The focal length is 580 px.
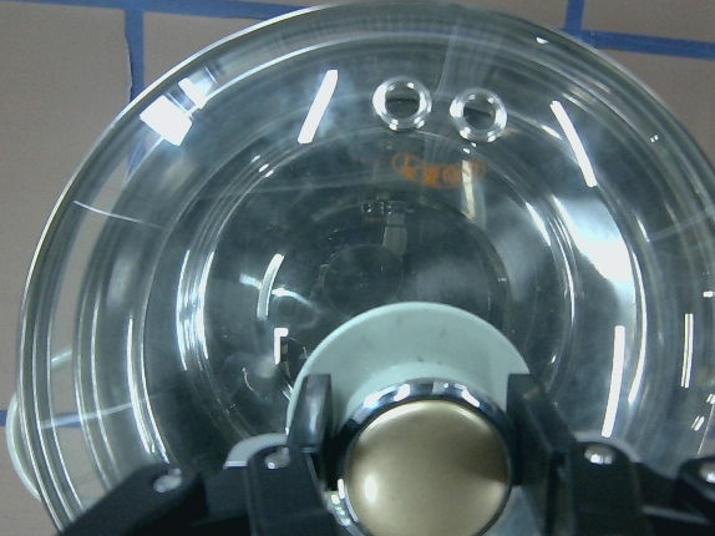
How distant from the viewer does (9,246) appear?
331 mm

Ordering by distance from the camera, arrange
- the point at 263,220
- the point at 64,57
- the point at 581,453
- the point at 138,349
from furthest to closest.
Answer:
the point at 64,57 → the point at 263,220 → the point at 138,349 → the point at 581,453

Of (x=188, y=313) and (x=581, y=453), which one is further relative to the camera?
(x=188, y=313)

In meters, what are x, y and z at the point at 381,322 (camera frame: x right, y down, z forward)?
(0.007, 0.016, 0.168)

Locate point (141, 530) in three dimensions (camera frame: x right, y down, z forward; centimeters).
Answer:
(-3.5, 4.2, 9.4)

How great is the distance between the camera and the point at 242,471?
4.19 inches

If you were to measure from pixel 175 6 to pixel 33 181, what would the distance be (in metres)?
0.123

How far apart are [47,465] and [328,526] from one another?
0.152 meters

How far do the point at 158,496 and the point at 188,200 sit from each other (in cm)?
13.3

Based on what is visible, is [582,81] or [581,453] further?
[582,81]

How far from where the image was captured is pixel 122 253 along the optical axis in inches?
8.03

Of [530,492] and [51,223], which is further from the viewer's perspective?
[51,223]

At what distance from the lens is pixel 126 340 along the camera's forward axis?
0.213 metres

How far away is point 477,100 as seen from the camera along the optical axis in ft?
0.674

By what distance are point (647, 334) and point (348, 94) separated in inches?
5.72

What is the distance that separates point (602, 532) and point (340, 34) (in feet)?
0.541

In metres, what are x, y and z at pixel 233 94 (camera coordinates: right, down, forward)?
(-0.041, -0.058, 0.197)

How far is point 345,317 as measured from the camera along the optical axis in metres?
0.246

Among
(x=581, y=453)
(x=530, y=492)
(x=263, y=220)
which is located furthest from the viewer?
(x=263, y=220)

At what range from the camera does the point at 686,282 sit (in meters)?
0.210

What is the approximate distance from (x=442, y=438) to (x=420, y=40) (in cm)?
12.9

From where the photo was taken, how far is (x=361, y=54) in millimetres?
196

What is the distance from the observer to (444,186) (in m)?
0.239
